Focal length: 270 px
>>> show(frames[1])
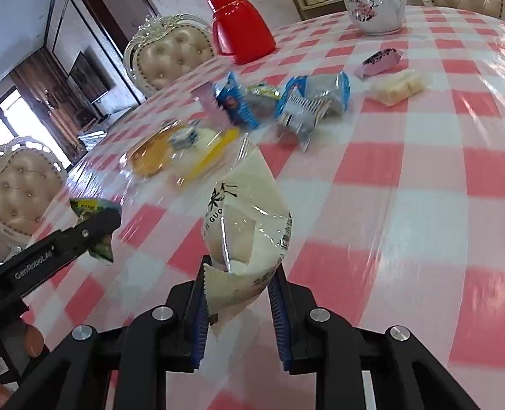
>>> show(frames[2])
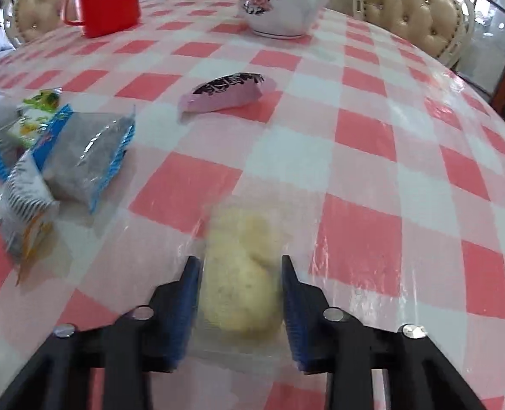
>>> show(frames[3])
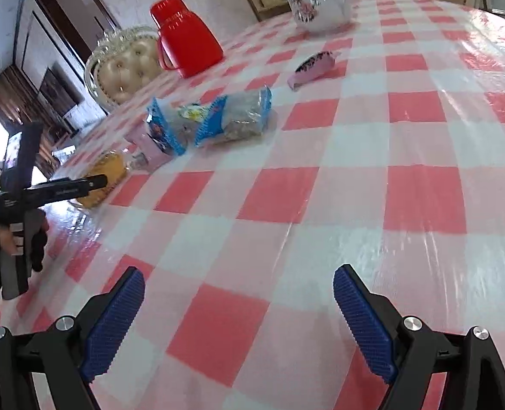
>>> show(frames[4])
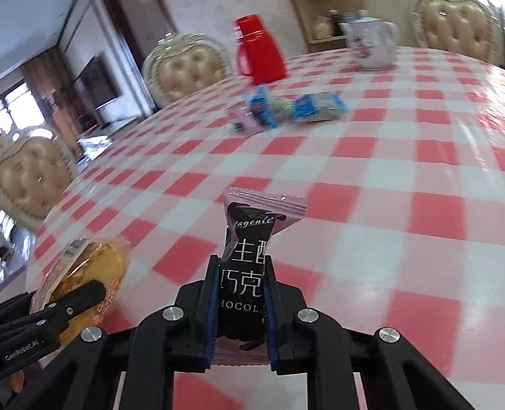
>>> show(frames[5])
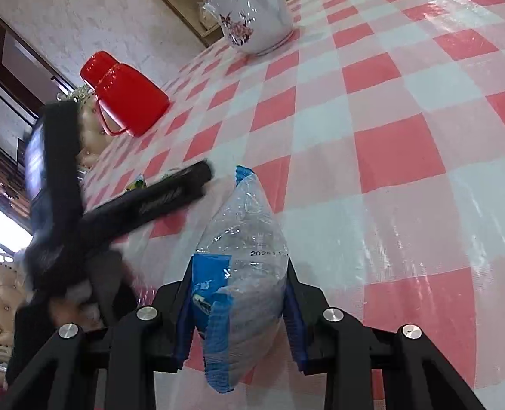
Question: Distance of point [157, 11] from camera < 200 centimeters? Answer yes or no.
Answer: Yes.

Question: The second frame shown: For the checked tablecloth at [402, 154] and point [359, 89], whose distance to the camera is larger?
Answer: Point [359, 89], it's more distant.

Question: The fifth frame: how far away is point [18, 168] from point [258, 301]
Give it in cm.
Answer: Just about 534 centimeters.

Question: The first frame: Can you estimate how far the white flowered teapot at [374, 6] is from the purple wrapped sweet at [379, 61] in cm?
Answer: That's roughly 22 centimeters.

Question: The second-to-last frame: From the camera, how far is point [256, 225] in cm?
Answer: Approximately 12 centimeters.

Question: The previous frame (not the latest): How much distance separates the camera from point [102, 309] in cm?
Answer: Approximately 18 centimeters.

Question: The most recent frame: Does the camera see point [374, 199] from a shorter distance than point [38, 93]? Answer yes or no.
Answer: Yes.

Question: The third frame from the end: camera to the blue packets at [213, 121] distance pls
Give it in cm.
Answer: Close to 28 centimeters.

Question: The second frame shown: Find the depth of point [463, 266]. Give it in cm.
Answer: It's roughly 13 centimeters from the lens.

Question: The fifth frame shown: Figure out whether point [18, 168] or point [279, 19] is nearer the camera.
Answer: Point [279, 19] is closer.

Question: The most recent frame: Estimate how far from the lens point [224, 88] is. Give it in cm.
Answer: I'd estimate 41 centimeters.

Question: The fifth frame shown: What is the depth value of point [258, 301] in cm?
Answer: Approximately 9 centimeters.

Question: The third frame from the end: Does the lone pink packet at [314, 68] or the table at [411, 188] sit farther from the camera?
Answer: The lone pink packet is the more distant one.

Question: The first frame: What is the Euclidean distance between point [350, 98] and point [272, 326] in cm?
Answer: Straight line: 27 centimeters.

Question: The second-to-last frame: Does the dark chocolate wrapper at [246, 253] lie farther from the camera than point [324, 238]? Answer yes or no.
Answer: No.

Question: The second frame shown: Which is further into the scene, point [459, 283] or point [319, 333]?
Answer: It's point [459, 283].

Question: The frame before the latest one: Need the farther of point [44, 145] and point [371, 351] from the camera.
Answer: Point [44, 145] is the farther one.

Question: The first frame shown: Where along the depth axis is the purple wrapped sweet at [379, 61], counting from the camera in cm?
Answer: Approximately 30 centimeters.

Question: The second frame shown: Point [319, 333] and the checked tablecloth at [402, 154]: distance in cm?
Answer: roughly 18 centimeters

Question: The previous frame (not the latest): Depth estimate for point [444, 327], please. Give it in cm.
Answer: Estimated at 12 centimeters.

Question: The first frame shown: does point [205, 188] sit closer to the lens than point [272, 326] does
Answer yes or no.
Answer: No.

